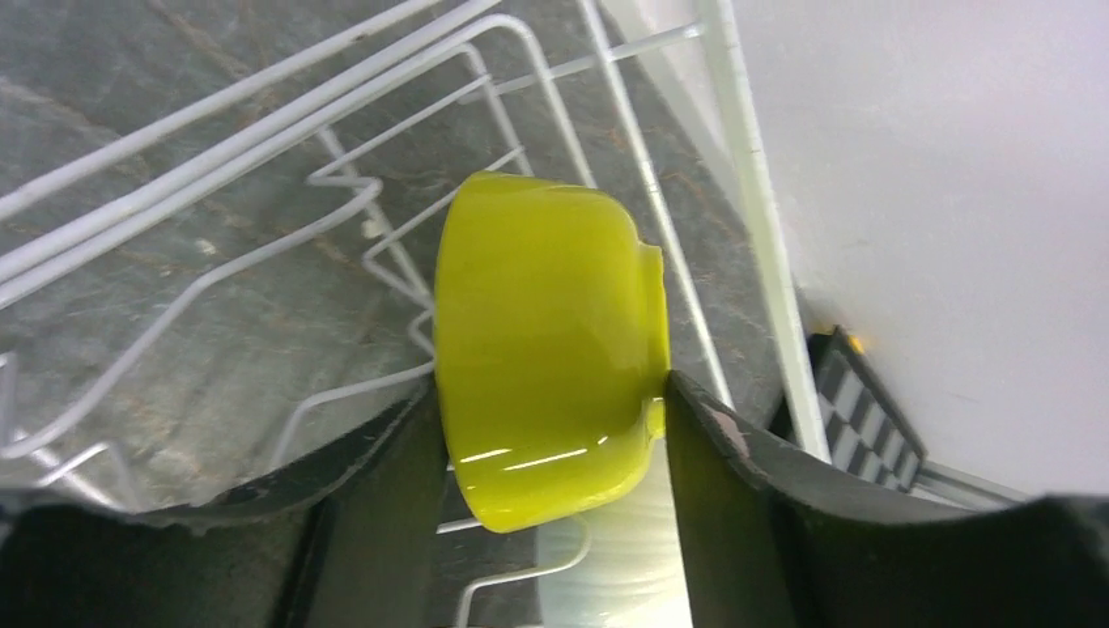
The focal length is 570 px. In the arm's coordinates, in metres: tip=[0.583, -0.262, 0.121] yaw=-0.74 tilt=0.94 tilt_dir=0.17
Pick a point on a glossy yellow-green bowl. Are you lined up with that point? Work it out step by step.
Glossy yellow-green bowl: pixel (549, 314)
Going straight down, the gripper lands at: (556, 386)
Gap right in the picture ≈ -0.013 m
Gap up in the picture ≈ 0.023 m
Picture right, in the arm's axes = (cos(yaw), sin(yaw)) = (cos(-0.74), sin(-0.74)) = (0.738, -0.674)
Picture up, in the arm's axes = (-sin(yaw), cos(yaw)) = (0.674, 0.738)
Move = gap right × picture right + gap up × picture up = -0.013 × (0.738, -0.674) + 0.023 × (0.674, 0.738) = (0.006, 0.026) m
Goal = tip + move = (0.583, -0.262) + (0.006, 0.026) = (0.589, -0.236) m
Length of the move = √(0.006² + 0.026²) = 0.027 m
Lined up (within 0.02 m)? 0.027 ≥ 0.02, so no
